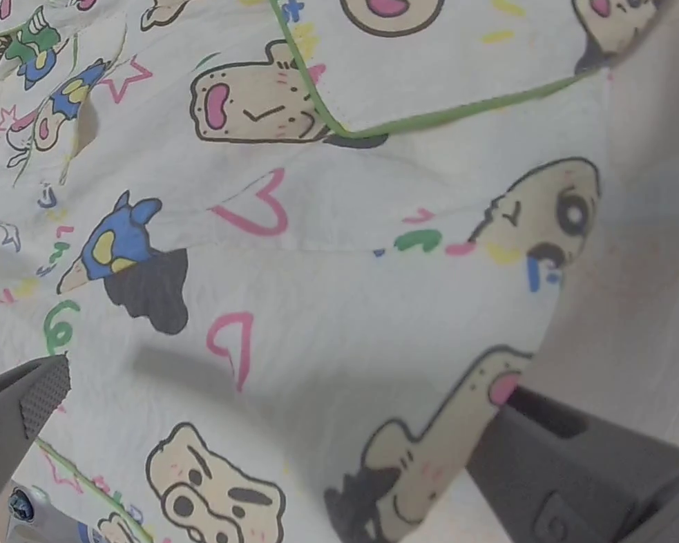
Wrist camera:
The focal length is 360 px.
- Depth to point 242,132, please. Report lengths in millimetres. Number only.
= 91
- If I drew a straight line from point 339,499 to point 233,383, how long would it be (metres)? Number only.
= 0.041
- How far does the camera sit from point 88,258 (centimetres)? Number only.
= 9.9
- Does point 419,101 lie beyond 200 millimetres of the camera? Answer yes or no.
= no
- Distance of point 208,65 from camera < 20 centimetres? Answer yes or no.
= yes
